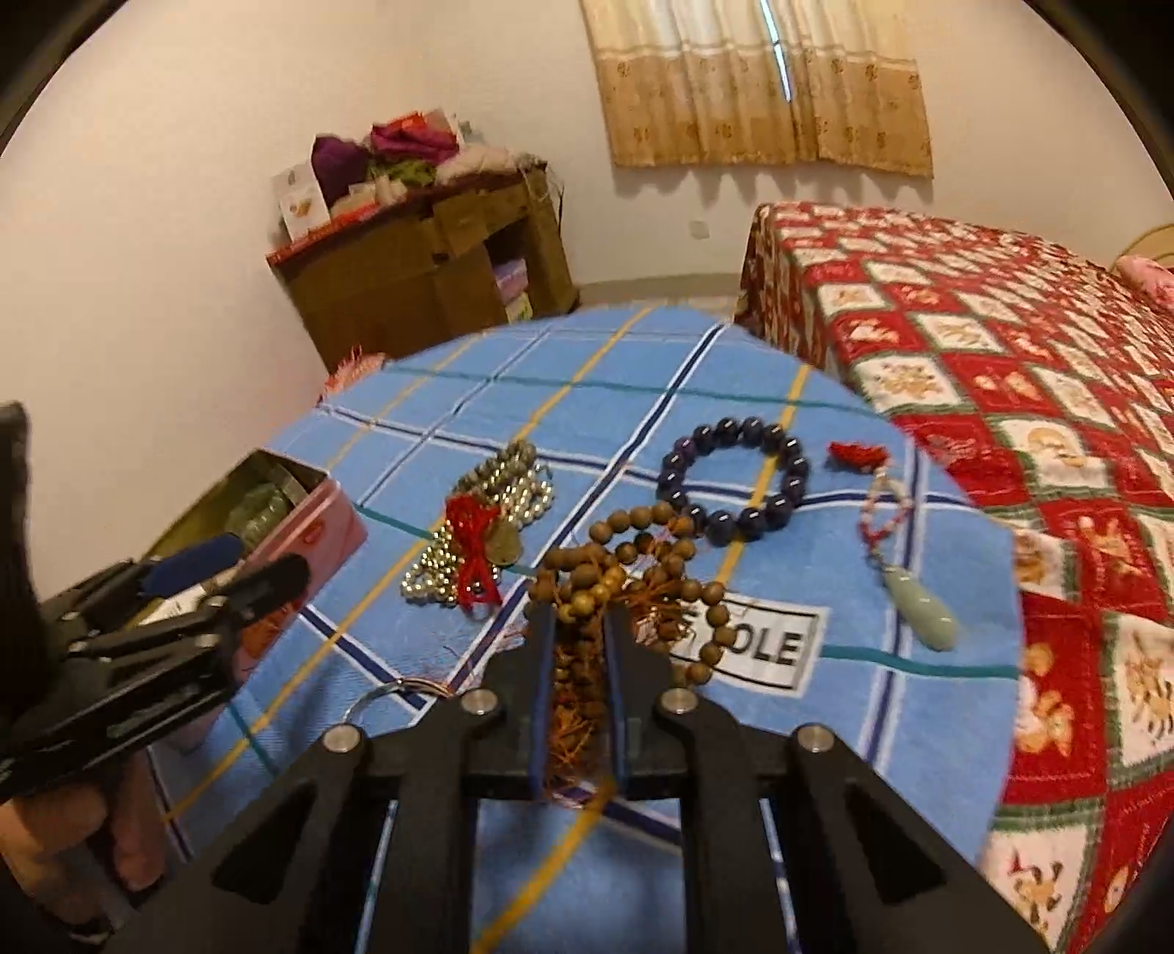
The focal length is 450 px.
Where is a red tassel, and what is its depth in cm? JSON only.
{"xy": [470, 518], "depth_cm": 20.9}
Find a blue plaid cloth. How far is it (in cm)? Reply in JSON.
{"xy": [609, 385], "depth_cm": 31.2}
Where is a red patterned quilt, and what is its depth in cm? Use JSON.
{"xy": [858, 289], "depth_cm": 40.2}
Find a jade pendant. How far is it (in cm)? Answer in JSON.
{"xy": [919, 607], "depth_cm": 12.9}
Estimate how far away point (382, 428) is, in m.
0.35
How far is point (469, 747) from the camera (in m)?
0.07
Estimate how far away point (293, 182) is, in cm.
89.4
